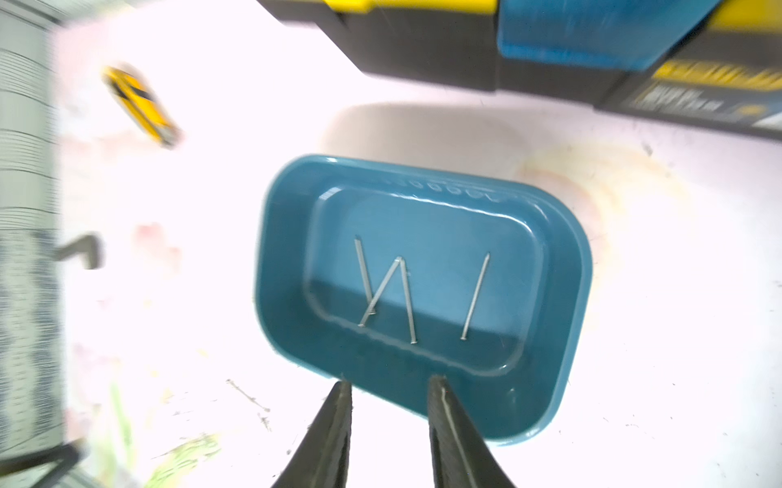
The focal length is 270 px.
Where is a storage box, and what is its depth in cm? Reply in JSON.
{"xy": [565, 296], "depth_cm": 17.5}
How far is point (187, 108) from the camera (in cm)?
35.6
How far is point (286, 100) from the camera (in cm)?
30.3
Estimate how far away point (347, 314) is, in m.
0.284
